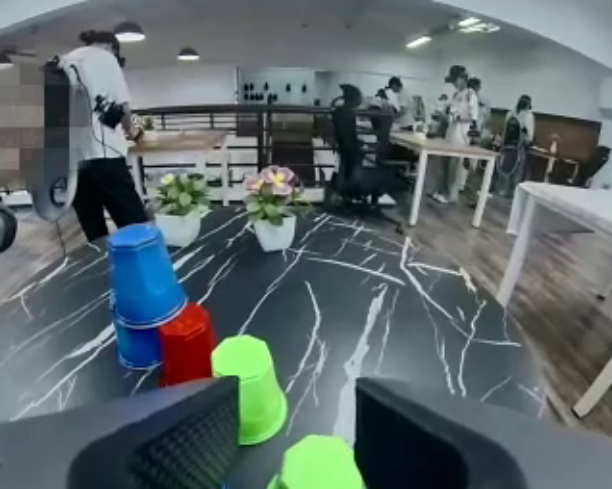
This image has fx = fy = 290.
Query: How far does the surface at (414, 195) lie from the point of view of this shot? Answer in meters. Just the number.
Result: 2.49
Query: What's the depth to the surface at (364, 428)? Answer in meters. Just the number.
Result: 0.10
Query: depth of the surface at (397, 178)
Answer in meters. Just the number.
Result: 2.29
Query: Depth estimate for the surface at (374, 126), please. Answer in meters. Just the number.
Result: 2.69
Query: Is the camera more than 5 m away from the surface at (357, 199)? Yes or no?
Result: no
